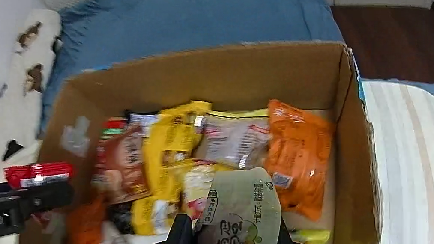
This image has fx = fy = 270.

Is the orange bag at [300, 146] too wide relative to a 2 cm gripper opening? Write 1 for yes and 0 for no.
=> 1
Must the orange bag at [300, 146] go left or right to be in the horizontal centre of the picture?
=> left
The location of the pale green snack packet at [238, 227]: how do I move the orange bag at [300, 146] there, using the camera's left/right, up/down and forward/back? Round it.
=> 6 cm to the left, 4 cm down, 13 cm back
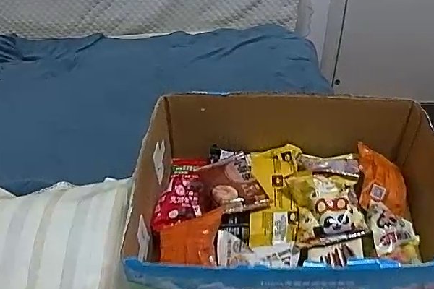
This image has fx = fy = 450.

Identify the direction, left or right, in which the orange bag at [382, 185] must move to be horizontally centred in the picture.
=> left
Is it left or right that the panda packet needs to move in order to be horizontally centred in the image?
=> left
